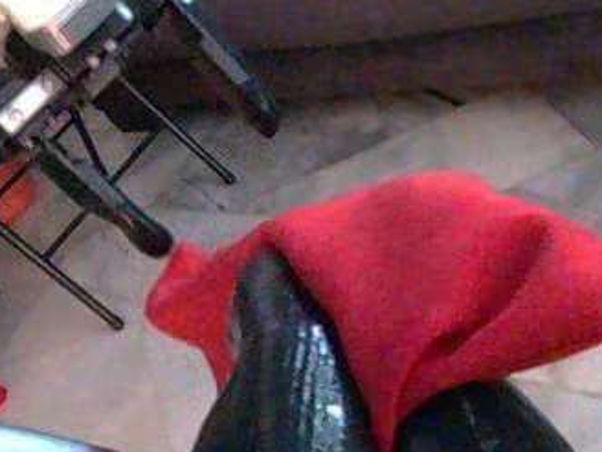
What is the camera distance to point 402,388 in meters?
0.060

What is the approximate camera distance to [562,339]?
63 mm

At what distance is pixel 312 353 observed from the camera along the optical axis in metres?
0.061

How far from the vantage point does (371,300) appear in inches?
2.61

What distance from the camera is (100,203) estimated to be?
0.948 ft

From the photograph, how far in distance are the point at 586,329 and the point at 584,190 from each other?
1191 mm

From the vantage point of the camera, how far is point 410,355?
61mm

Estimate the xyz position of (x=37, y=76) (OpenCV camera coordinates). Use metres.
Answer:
(-0.090, -0.051, 0.258)

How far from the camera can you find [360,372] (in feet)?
0.204

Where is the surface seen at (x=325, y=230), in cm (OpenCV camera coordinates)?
(0.3, 0.1, 7.8)

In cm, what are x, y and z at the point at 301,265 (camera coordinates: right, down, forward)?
(0.0, 0.4, 7.6)

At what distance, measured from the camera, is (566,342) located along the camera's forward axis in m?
0.064

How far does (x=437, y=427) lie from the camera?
0.058 meters
